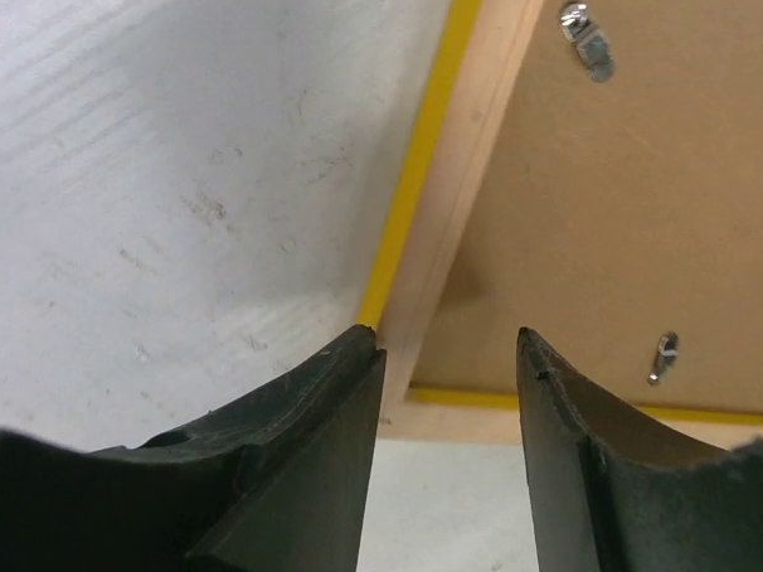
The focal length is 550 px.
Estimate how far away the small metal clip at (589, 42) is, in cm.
15.5
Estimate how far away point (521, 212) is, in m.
0.163
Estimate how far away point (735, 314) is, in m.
0.215
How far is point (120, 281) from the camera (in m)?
0.142
